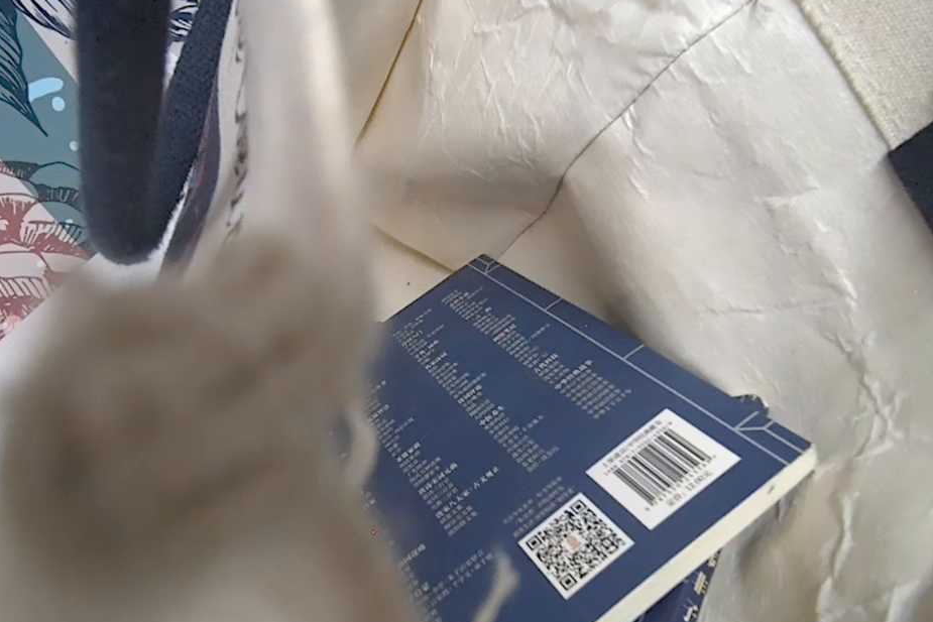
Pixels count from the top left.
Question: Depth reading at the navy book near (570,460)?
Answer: About 20.7 cm from the camera.

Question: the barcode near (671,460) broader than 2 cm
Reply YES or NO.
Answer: YES.

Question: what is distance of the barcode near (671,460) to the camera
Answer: About 19.2 cm.

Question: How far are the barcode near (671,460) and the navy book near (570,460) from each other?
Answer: roughly 2.9 cm

